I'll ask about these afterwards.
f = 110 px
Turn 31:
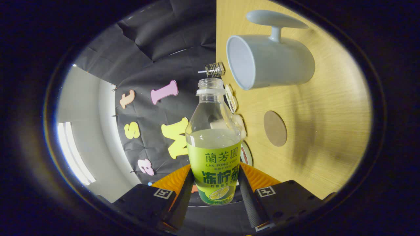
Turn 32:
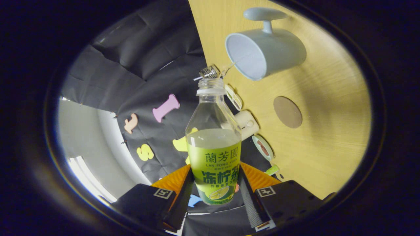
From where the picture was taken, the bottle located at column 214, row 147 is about 0.098 metres away.
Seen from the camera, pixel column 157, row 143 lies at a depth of 0.849 metres.
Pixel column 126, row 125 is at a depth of 0.870 metres.
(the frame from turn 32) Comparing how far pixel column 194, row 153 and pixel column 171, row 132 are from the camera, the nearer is pixel column 194, row 153.
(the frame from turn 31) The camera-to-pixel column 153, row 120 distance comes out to 0.792 metres.
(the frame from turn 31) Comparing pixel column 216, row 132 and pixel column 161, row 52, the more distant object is pixel column 161, row 52.
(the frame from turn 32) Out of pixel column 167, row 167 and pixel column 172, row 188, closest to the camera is pixel column 172, row 188.
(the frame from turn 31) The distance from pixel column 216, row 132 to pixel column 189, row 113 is 0.694 metres.
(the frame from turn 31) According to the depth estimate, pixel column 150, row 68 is 0.739 metres from the camera.
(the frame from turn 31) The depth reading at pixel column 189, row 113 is 0.765 metres.
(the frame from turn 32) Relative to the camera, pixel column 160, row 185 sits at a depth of 0.079 metres.
